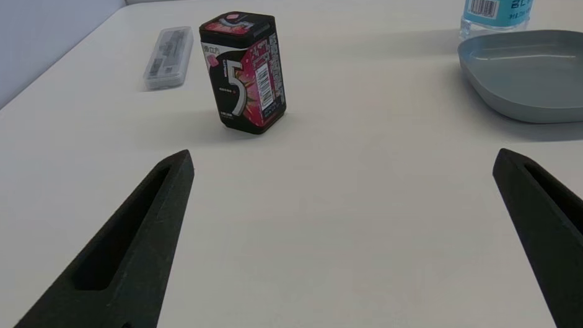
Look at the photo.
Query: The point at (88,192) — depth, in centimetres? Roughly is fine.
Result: 29 centimetres
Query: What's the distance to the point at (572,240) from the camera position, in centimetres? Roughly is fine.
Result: 8 centimetres
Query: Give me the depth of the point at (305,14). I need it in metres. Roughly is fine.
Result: 0.53 metres
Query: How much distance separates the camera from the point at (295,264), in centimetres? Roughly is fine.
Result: 22 centimetres
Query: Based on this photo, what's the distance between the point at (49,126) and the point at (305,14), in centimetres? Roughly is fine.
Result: 32 centimetres
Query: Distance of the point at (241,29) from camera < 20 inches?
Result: yes
